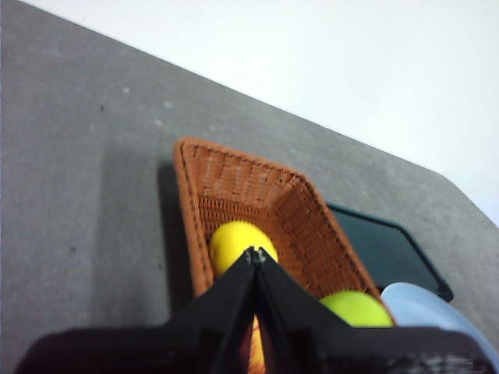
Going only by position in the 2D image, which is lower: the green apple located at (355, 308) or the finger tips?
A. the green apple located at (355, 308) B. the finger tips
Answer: A
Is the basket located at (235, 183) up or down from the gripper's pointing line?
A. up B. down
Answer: B
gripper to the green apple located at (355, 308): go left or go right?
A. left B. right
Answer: B
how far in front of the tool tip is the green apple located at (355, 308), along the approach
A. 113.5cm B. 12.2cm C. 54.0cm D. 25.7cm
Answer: B
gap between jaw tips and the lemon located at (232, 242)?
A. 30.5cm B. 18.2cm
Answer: B
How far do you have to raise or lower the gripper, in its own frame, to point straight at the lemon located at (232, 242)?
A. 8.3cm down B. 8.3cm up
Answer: A
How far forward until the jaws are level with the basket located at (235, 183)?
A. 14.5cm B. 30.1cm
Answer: B
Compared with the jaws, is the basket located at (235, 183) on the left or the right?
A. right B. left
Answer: B
